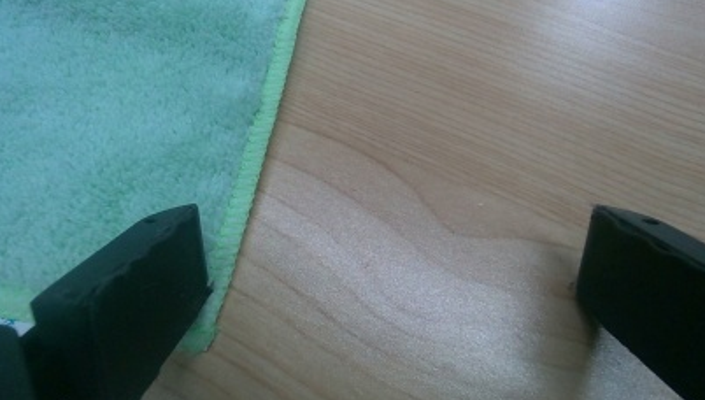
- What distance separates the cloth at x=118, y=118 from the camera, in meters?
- 0.106 m
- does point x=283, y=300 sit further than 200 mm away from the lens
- no
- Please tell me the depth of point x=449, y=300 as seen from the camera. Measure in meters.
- 0.095 m
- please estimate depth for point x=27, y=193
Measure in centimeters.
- 9.7 cm
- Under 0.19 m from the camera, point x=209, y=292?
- yes
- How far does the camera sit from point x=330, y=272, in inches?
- 3.9 in
